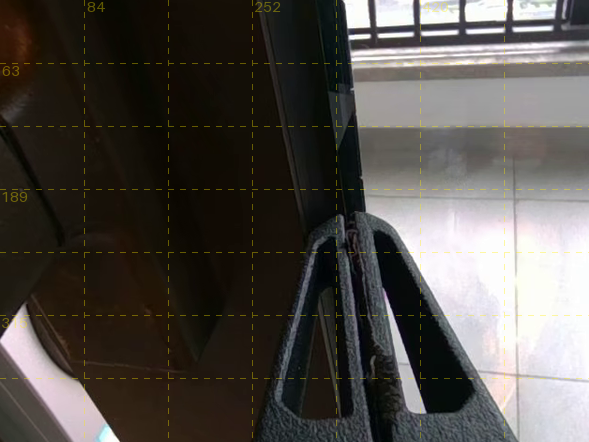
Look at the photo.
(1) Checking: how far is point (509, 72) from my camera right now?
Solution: ~1.68 m
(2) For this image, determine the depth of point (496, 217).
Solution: ~1.61 m
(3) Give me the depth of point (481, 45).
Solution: ~1.74 m
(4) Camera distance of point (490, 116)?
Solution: ~1.78 m
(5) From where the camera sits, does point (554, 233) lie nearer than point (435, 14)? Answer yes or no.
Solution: yes
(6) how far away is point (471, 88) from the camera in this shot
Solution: ~1.74 m
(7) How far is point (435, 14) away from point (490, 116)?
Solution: ~0.34 m
